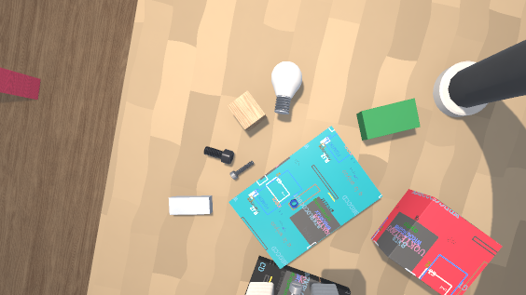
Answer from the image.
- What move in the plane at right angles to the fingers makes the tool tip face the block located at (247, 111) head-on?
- left by 7.6 centimeters, up by 12.7 centimeters
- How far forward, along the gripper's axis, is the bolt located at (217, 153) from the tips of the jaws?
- 28.6 centimeters
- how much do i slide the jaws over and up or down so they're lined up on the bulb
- left by 1.3 centimeters, up by 16.6 centimeters
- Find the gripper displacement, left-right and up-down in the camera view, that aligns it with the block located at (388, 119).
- right by 15.6 centimeters, up by 11.4 centimeters
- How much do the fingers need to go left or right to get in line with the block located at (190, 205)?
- left by 18.4 centimeters
